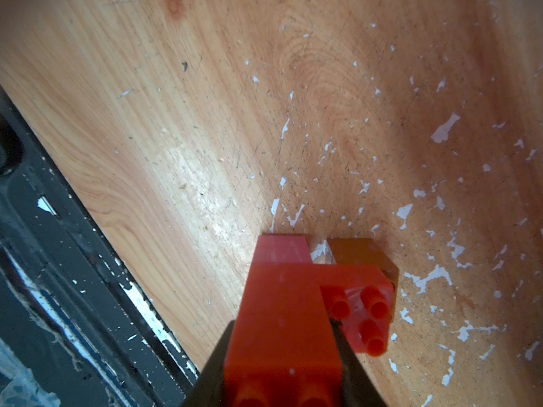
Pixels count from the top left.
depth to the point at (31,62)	5.6 in
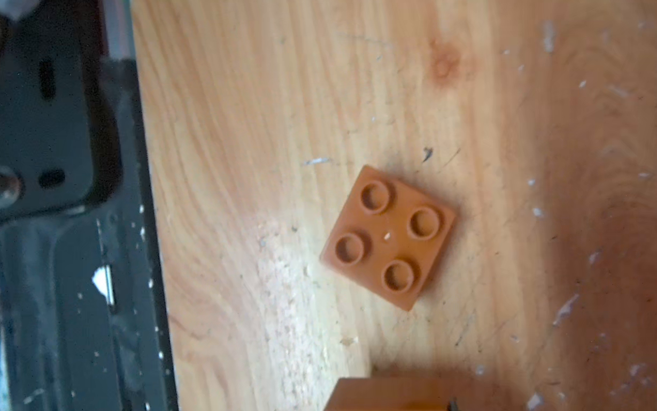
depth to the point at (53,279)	6.1 in
